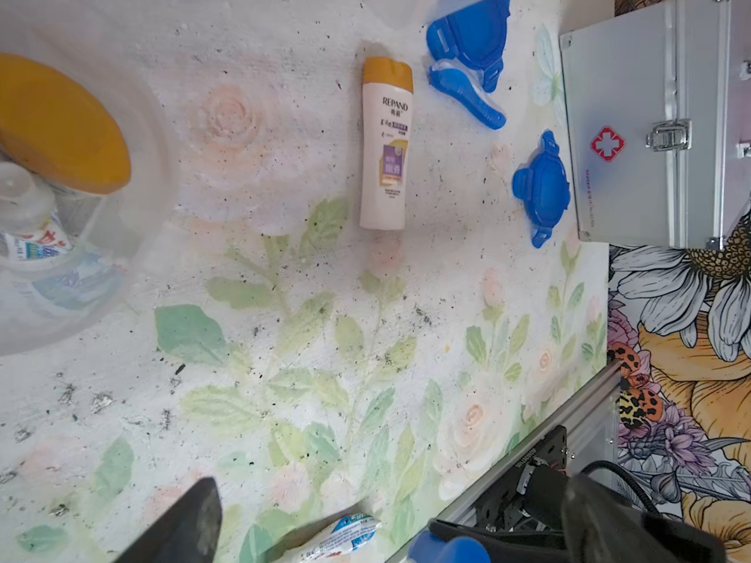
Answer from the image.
Prompt: Does the TCP fall short of the blue lid at pixel column 467, row 35 after 900 millimeters along its heading? Answer yes or no.
Response: no

Prompt: Need the left-right offset of the blue lid at pixel column 467, row 35 wrt the fingertips. (in mm)
Response: For the fingers to line up with the blue lid at pixel column 467, row 35, the hand should shift 65 millimeters right.

